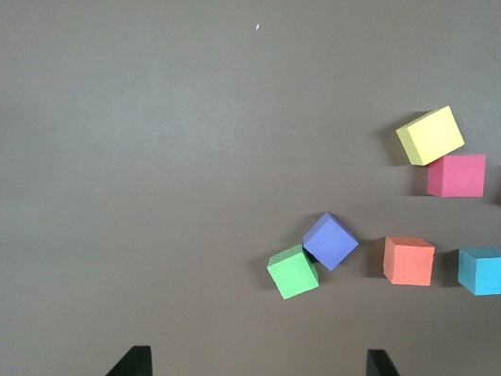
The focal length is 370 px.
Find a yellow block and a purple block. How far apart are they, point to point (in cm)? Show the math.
Yellow block: pixel (431, 136), depth ≈ 51.4 cm
Purple block: pixel (327, 240), depth ≈ 54.7 cm
Offset across the image ≈ 20.7 cm
Depth offset = 54.7 - 51.4 = 3.3 cm
Distance = √(offset across the image² + depth offset²) = √(20.7² + 3.3²) = 21.0 cm
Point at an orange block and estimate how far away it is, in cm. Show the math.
Location: (408, 254)
Opposite edges: (407, 283), (410, 237)
Span in pixels = √((410 - 407)² + (283 - 237)²) = 46 px
Real span ≈ 7.3 cm
Distance from the camera = focal length · real span / span in pixels = 370 · 7.3 / 46 = 58.7 cm
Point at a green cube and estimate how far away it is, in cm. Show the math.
Location: (293, 272)
Opposite edges: (282, 252), (303, 292)
Span in pixels = √((303 - 282)² + (292 - 252)²) = 45 px
Real span ≈ 7.1 cm
Distance from the camera = focal length · real span / span in pixels = 370 · 7.1 / 45 = 58.4 cm
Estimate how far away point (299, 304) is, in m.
0.634
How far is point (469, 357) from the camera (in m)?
0.645
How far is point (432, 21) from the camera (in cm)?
53.7
